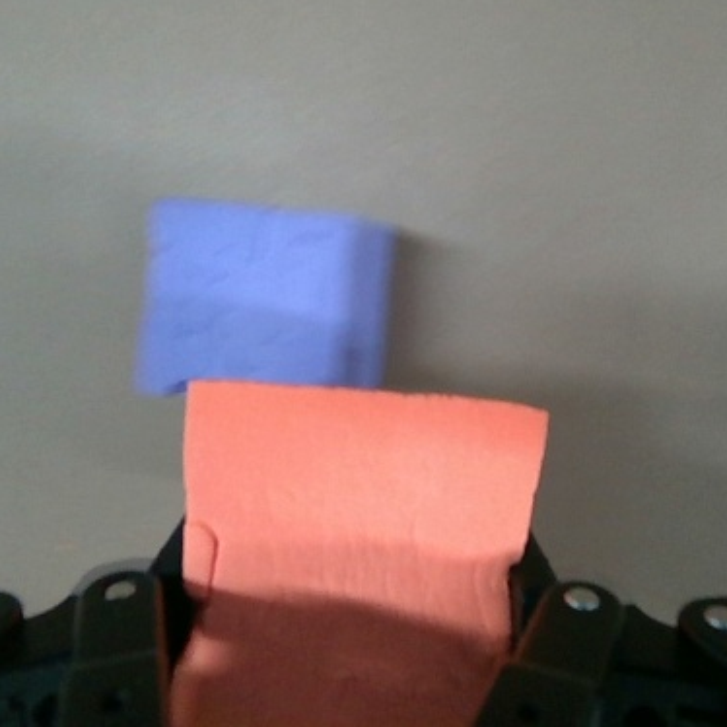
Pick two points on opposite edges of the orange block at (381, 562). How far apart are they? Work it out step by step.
Physical span ≈ 5.4 cm
Edges: (185, 553), (505, 569)
Span in pixels = √((505 - 185)² + (569 - 553)²) = 320 px
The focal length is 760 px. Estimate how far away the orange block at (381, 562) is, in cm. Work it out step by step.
Depth = focal length × physical span / span in pixels = 760 × 5.4 / 320 = 12.8 cm
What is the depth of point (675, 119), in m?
0.250
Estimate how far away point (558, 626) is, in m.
0.108
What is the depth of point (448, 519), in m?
0.128
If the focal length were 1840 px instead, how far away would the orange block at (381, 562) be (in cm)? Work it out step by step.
Depth = focal length × physical span / span in pixels = 1840 × 5.4 / 320 = 31.1 cm
